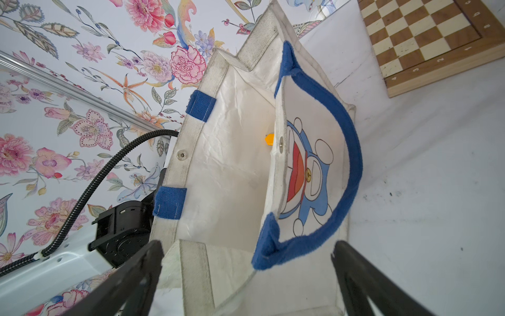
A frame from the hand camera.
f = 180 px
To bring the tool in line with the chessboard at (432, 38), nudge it right.
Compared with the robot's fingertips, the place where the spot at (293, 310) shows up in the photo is lower.
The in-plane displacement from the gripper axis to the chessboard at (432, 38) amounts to 27.3 cm right and 11.0 cm up.
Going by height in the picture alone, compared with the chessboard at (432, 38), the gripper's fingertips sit lower.
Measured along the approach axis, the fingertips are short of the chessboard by 24.2 cm.
